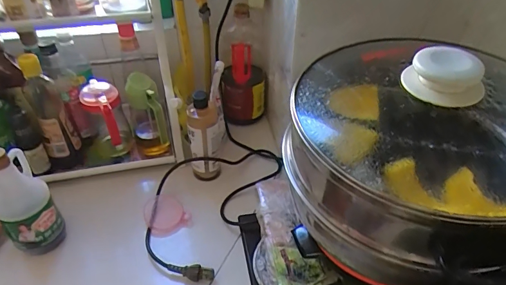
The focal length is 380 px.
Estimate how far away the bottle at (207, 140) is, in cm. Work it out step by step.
Opposite edges: (201, 89), (209, 180)
Real size ≈ 18.6 cm
Apparent size = √((209 - 201)² + (180 - 89)²) = 91 px
Depth = focal length · real size / apparent size = 380 · 18.6 / 91 = 77.7 cm
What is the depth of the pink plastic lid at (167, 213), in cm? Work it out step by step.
Opposite edges: (143, 215), (190, 215)
Real size ≈ 9.4 cm
Apparent size = 190 - 143 = 47 px
Depth = focal length · real size / apparent size = 380 · 9.4 / 47 = 76.0 cm
